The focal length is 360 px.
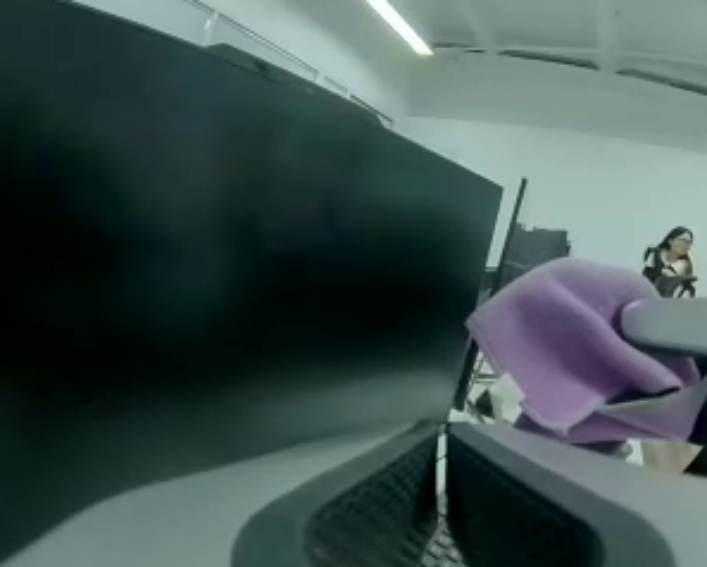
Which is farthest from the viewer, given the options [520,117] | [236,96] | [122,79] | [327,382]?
[520,117]

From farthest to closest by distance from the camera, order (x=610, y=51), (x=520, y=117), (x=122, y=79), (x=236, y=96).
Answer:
(x=520, y=117), (x=610, y=51), (x=236, y=96), (x=122, y=79)

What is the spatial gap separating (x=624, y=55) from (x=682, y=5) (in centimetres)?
99.8

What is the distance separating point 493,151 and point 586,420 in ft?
14.006

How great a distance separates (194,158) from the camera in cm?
18.2

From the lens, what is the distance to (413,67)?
4.238 m

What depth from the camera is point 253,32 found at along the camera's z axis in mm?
2618

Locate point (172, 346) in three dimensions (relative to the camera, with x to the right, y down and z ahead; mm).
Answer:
(-102, 36, 202)

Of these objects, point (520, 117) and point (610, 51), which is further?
point (520, 117)

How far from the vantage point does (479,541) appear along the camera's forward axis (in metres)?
0.088

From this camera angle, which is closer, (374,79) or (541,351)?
(541,351)

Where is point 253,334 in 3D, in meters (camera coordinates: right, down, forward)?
(-0.064, 0.033, 0.234)

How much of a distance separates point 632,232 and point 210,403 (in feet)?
13.542

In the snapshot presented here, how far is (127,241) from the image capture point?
0.568ft

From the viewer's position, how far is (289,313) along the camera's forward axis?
9.76 inches

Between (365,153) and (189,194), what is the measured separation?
0.407 feet

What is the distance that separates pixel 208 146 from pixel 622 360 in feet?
0.804

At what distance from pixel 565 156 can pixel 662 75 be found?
1526 mm

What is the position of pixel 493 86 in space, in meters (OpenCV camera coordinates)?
(1.636, -2.418, 3.763)

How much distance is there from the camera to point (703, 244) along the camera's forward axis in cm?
259.9

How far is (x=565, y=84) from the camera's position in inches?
130.15

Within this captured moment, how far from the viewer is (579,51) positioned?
9.477 feet

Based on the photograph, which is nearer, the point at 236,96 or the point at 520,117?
the point at 236,96
